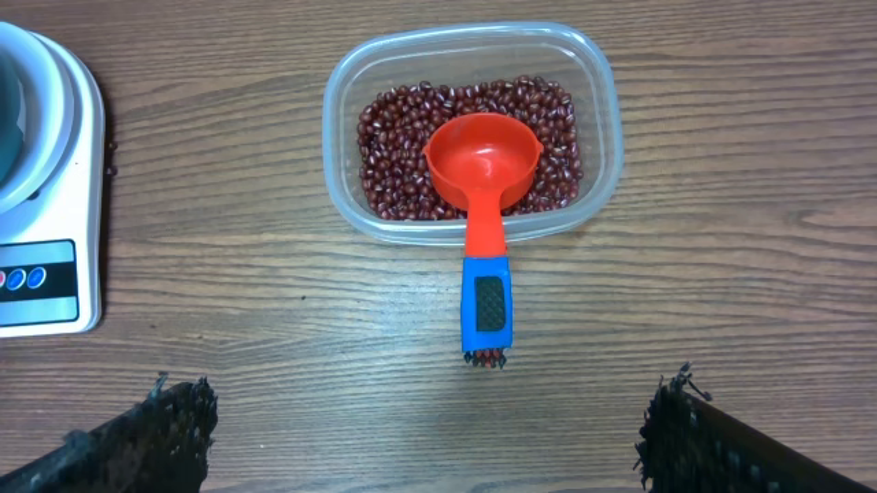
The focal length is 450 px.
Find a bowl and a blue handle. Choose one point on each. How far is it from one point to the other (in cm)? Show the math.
Bowl: at (470, 54), depth ≈ 25.5 cm
Blue handle: at (485, 306), depth ≈ 20.0 cm
Offset in the image plane ≈ 13.7 cm
Depth offset = 25.5 − 20.0 = 5.5 cm
Total distance = √(offset in the image plane² + depth offset²) = √(13.7² + 5.5²) = 14.8 cm
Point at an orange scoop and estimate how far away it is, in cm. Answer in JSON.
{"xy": [483, 149], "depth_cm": 28.4}
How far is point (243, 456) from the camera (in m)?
0.290
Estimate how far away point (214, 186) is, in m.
0.319
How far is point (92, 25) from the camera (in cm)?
34.7
